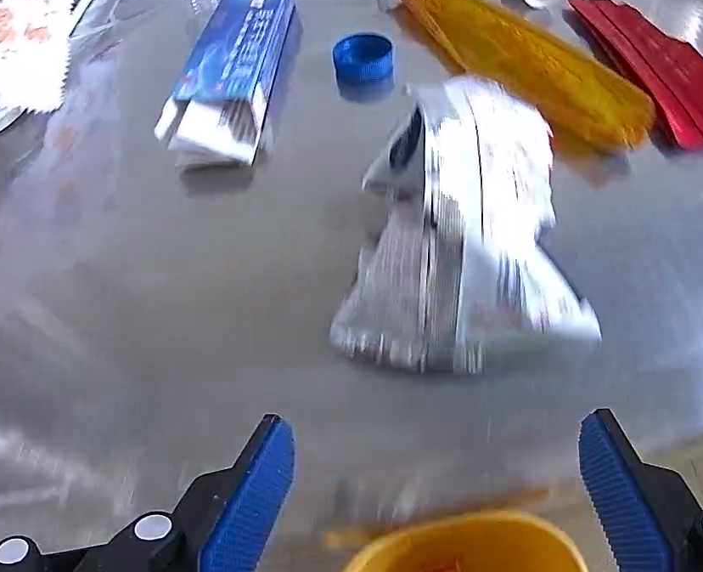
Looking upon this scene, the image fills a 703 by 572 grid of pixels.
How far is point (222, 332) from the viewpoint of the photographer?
193 millimetres

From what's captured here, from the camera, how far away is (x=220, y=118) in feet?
0.746

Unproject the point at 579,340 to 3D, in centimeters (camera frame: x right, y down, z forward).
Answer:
(8.1, 2.0, 17.3)

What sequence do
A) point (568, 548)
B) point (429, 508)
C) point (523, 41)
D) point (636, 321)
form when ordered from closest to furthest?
point (429, 508) → point (636, 321) → point (523, 41) → point (568, 548)

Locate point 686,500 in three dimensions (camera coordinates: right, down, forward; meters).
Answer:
(0.057, 0.038, 0.071)

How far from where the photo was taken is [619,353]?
168mm

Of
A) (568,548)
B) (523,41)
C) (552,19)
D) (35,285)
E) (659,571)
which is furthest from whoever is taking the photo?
(568,548)

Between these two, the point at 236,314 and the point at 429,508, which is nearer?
the point at 429,508

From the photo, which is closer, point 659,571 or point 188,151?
point 659,571

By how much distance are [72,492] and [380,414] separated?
0.404ft

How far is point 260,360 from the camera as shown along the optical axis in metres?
0.185

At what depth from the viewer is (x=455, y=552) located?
0.563 meters

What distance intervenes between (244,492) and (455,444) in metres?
0.091

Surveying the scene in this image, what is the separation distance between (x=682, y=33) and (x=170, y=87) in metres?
0.332

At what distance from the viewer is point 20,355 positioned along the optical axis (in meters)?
0.200

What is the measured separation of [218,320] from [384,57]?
0.154m

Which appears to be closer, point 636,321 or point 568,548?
point 636,321

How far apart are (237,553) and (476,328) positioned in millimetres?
101

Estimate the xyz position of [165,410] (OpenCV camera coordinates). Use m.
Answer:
(-0.069, 0.045, 0.180)

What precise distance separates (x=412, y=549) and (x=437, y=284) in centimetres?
47.1

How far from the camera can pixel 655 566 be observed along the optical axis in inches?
2.45

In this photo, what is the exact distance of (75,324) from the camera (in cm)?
20.4

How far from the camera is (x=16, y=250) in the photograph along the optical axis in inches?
9.10
